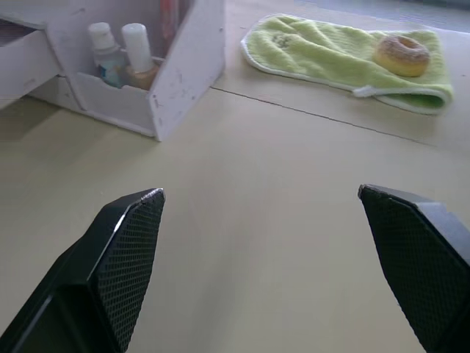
[request] If the goal is to get the white round cap near (134,32) farther from the photo's vertical midline, should I tap its left or right side? Return JSON.
[reply] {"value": "right"}
[request] If this photo were printed on thin paper and viewed from the back against a light, which side would the beige bottle near (142,70) be on, left or right? Return JSON.
[reply] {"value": "right"}
